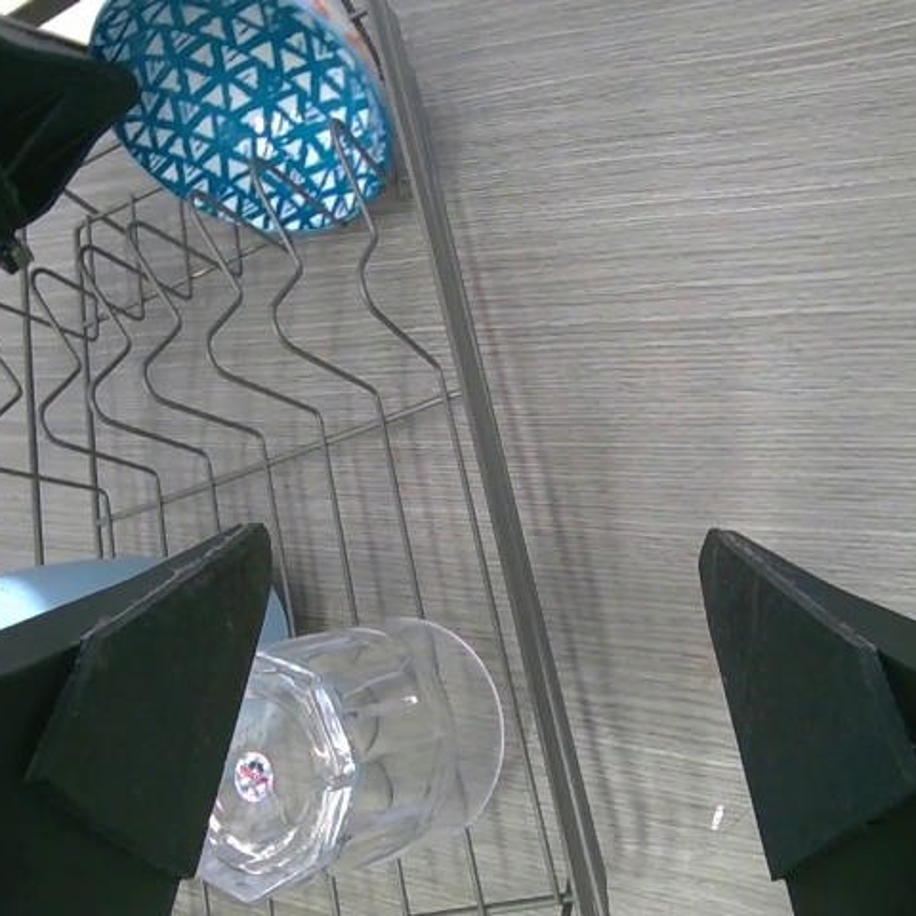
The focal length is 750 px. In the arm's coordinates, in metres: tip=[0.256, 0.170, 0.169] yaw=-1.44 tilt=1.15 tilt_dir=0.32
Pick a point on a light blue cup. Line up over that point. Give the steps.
Light blue cup: pixel (10, 600)
Spot straight below the gripper: (637, 593)
Error right in the image ≈ -0.168 m
Error up in the image ≈ -0.008 m
Image right, in the arm's axes = (cos(yaw), sin(yaw)) = (cos(-1.44), sin(-1.44)) = (0.130, -0.991)
Image up, in the arm's axes = (-sin(yaw), cos(yaw)) = (0.991, 0.130)
Move = error right × image right + error up × image up = -0.168 × (0.130, -0.991) + (-0.008) × (0.991, 0.130) = (-0.030, 0.165) m
Goal = tip + move = (0.256, 0.170) + (-0.030, 0.165) = (0.226, 0.335) m
Length of the move = √((-0.030)² + 0.165²) = 0.168 m
Lined up to begin with (within 0.02 m)? 0.168 ≥ 0.02, so no
